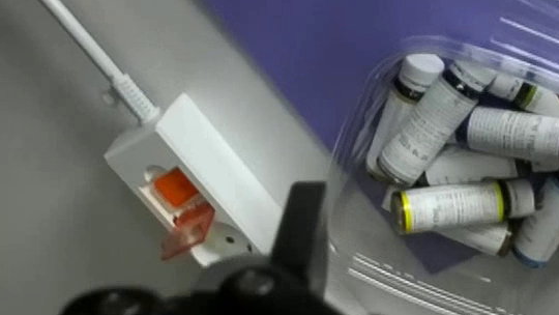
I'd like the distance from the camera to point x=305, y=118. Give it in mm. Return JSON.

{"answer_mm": 456}

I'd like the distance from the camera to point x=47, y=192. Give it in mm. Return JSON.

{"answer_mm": 554}

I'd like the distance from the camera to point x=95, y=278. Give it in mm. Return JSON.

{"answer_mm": 589}

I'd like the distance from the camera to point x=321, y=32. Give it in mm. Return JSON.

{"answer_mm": 420}

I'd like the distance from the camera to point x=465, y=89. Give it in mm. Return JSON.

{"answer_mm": 377}

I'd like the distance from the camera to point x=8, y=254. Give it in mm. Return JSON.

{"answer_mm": 601}

